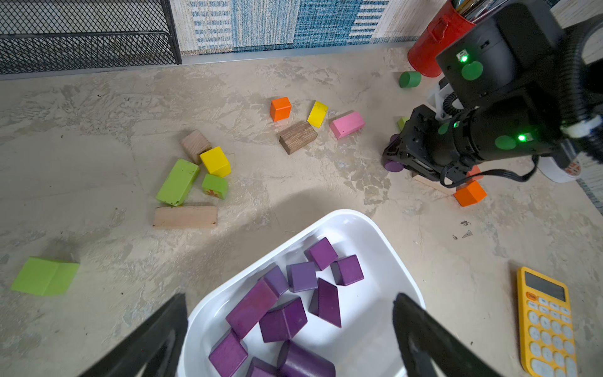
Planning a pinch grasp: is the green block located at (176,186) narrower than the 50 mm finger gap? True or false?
True
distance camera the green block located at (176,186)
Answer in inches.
Relative to the camera, the green block located at (176,186) sits at a depth of 11.0 in.
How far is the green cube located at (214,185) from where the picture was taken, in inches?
The camera is separated from the green cube located at (214,185) by 10.9 in.
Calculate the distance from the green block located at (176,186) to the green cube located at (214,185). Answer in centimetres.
The distance separating the green block located at (176,186) and the green cube located at (214,185) is roughly 5.1 cm.
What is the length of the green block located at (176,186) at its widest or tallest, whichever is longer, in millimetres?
The length of the green block located at (176,186) is about 59 mm.
